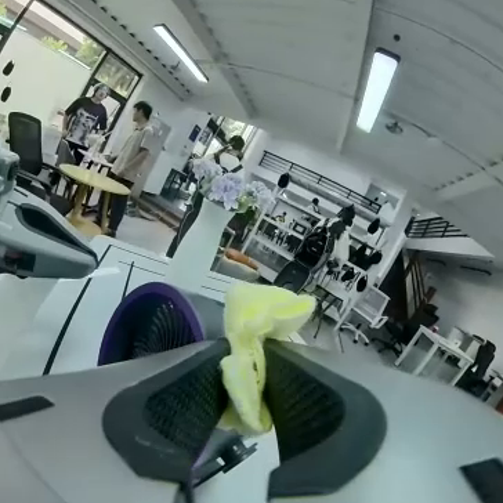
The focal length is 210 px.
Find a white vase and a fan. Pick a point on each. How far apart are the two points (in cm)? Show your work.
White vase: pixel (195, 254), depth ≈ 44.2 cm
Fan: pixel (158, 318), depth ≈ 16.9 cm
Gap across the image ≈ 4.9 cm
Depth gap = 44.2 − 16.9 = 27.3 cm
Total distance = √(gap across the image² + depth gap²) = √(4.9² + 27.3²) = 27.7 cm
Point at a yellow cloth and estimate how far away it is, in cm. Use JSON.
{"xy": [257, 311], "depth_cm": 10.1}
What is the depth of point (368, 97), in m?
1.563
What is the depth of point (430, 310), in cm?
265.1
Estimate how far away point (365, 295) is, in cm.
286.8
